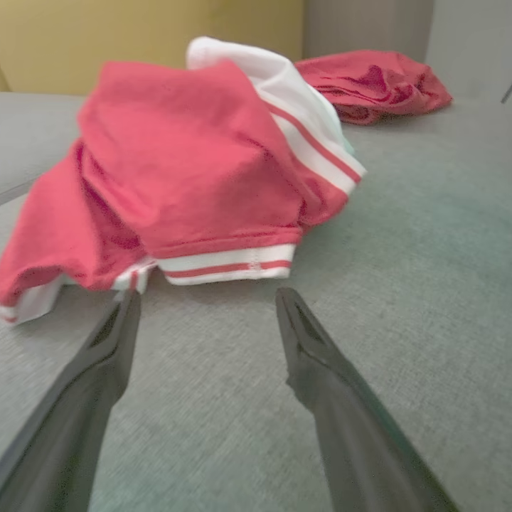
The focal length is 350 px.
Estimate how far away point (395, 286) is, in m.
0.17
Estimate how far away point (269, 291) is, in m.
0.18
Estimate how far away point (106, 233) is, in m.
0.18
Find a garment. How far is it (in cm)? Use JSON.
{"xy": [210, 166], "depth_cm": 15.5}
